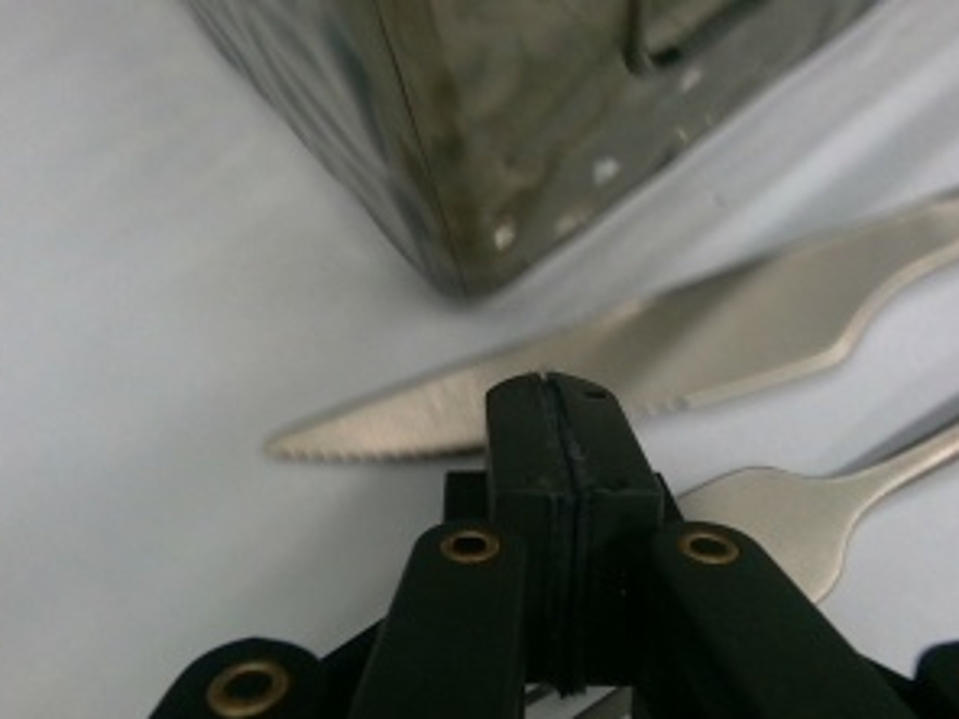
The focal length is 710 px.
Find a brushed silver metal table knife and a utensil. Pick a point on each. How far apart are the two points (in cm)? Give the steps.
Brushed silver metal table knife: at (753, 328), depth ≈ 12.0 cm
Utensil: at (795, 510), depth ≈ 10.9 cm
Offset in the image plane ≈ 2.9 cm
Depth offset = 12.0 - 10.9 = 1.1 cm
Distance = sqrt(offset in the image plane^2 + depth offset^2) = sqrt(2.9^2 + 1.1^2) = 3.1 cm
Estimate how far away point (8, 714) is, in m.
0.122
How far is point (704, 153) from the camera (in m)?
0.135
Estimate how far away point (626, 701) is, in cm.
9.1
